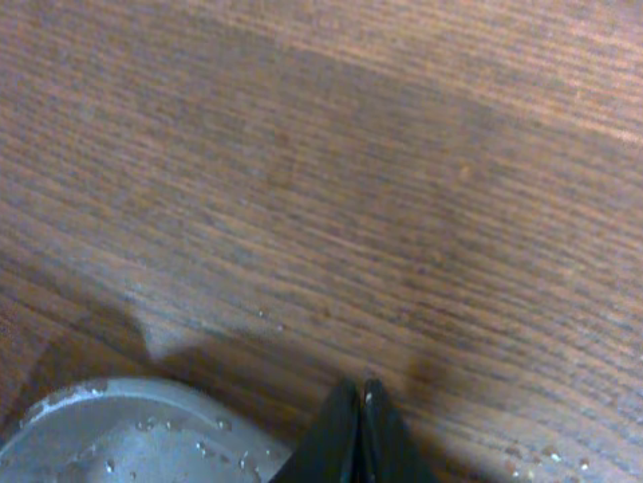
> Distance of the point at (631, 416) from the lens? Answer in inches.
Approx. 3.8 inches.
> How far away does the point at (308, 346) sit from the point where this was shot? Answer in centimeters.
Approx. 11.5 centimeters.
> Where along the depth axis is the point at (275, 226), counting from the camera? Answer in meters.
Approx. 0.121 meters.
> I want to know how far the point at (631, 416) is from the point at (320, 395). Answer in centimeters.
Approx. 7.5 centimeters.
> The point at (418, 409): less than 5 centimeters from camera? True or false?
False.
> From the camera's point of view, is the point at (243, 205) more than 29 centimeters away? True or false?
False.
